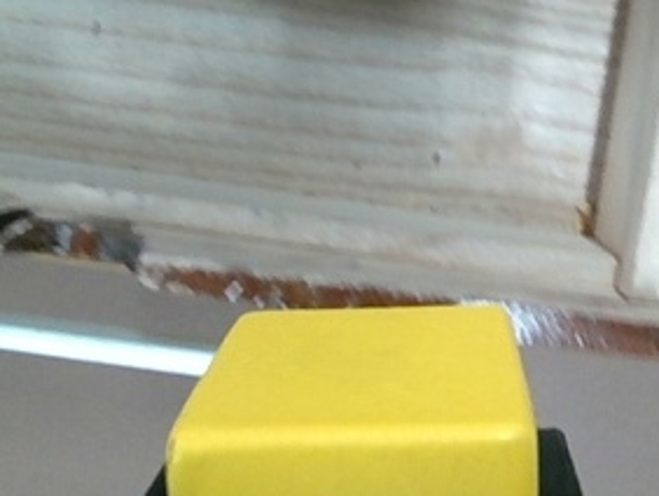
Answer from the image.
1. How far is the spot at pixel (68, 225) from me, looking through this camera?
25.7cm.
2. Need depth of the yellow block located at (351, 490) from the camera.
12.5cm.
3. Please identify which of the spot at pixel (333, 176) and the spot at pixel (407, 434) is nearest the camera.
The spot at pixel (407, 434).
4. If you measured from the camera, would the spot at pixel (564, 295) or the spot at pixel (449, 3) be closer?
The spot at pixel (564, 295).
